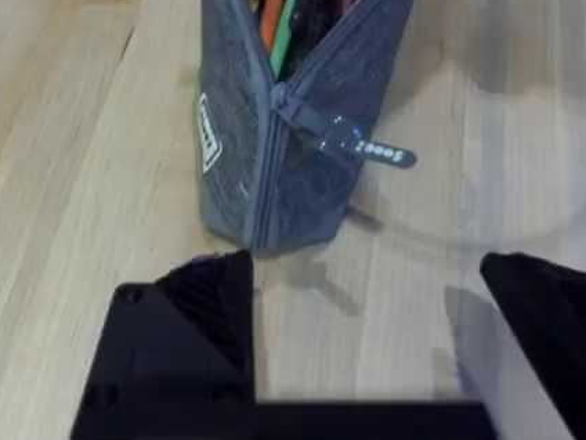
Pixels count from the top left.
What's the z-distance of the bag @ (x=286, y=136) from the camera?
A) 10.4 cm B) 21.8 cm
B

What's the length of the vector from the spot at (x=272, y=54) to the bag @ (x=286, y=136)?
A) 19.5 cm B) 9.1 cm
B

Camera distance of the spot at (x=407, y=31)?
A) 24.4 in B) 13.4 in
B

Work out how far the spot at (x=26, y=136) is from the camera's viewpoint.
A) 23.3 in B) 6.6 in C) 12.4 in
C

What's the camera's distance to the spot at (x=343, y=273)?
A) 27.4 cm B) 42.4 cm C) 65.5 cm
A

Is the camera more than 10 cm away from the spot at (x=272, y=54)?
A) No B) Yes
B

